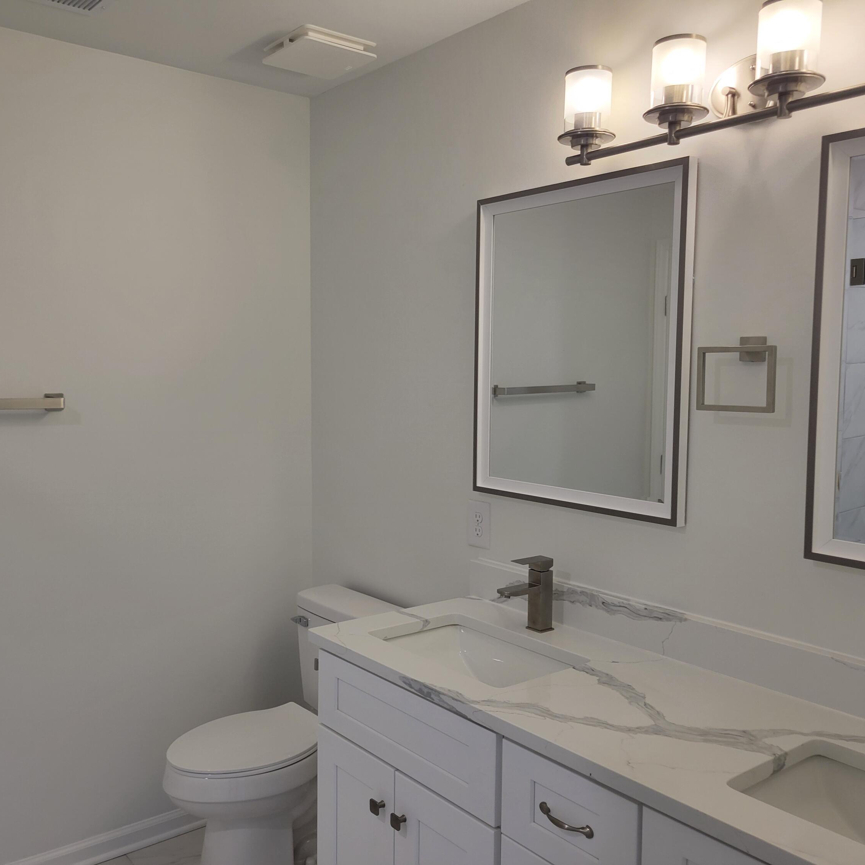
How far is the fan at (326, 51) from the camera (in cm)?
248.1
